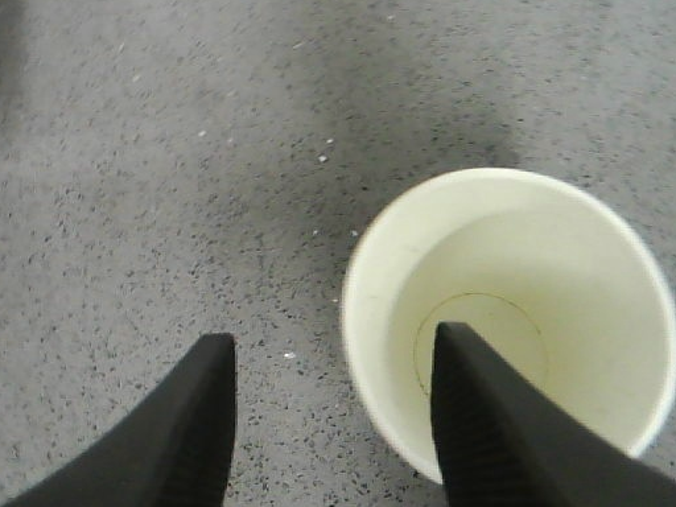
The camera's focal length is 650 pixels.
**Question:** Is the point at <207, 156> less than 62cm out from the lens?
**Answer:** Yes.

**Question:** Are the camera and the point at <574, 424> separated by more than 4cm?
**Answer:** Yes.

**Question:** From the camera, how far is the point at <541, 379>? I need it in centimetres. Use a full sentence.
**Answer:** The distance between the lens and the point at <541, 379> is 26.3cm.

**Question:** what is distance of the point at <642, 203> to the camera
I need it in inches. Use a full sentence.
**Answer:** The point at <642, 203> sits 12.2in from the camera.

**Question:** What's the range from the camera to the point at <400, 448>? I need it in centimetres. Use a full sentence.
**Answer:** Seen from the camera, the point at <400, 448> lies at a depth of 18.5cm.

